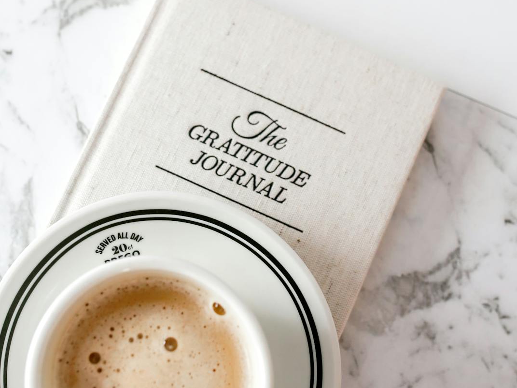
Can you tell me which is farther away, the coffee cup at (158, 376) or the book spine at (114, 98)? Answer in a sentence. Comparing how far the coffee cup at (158, 376) and the book spine at (114, 98) are from the camera, the farther is the book spine.
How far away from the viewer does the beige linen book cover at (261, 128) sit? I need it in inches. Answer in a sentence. The beige linen book cover at (261, 128) sits 18.8 in from the camera.
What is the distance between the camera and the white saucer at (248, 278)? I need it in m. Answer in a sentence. The camera is separated from the white saucer at (248, 278) by 0.437 m.
